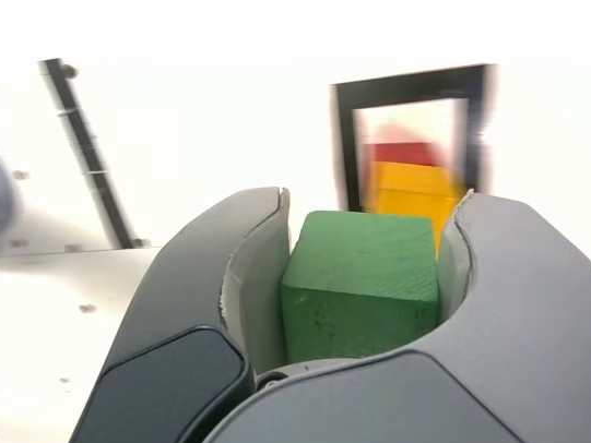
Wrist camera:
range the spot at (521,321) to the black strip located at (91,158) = 0.319m
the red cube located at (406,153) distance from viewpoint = 0.286m
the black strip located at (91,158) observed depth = 0.315m
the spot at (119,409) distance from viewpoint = 0.063m
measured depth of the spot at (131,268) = 0.362m
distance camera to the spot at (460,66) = 0.258m
